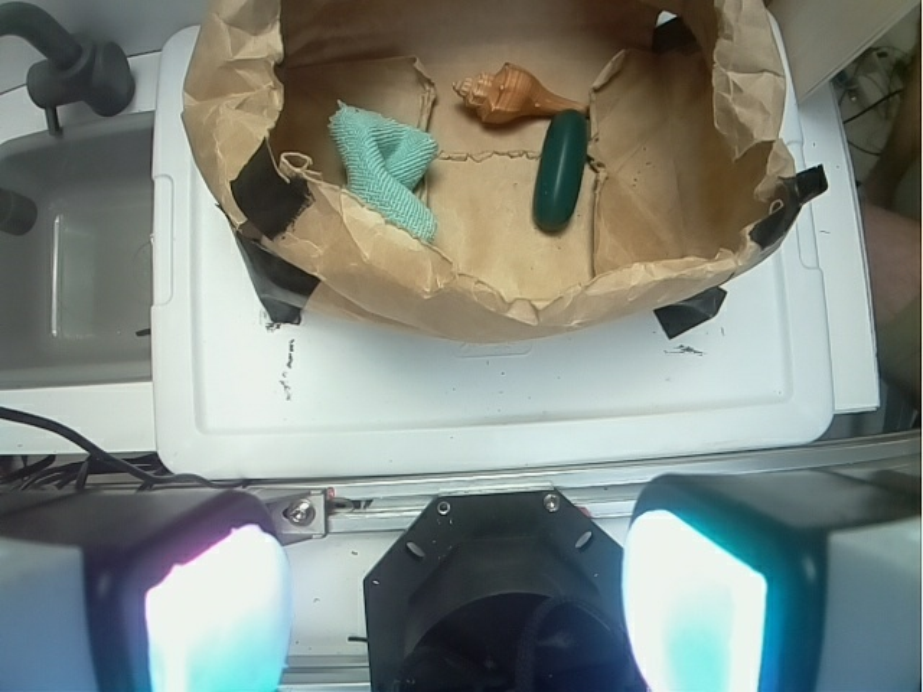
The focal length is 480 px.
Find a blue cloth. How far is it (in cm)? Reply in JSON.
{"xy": [384, 163], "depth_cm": 23.8}
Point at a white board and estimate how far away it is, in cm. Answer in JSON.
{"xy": [491, 389], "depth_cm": 27.7}
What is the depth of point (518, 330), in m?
0.171
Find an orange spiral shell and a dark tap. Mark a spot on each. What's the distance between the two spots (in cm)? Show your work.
Orange spiral shell: at (511, 95), depth ~ 26.5 cm
Dark tap: at (67, 65), depth ~ 26.4 cm
Offset in the image plane ~ 27.2 cm
Depth offset = 26.5 - 26.4 = 0.1 cm
Distance = sqrt(offset in the image plane**2 + depth offset**2) = sqrt(27.2**2 + 0.1**2) = 27.2 cm
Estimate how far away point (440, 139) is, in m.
0.288
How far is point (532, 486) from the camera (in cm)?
27.3
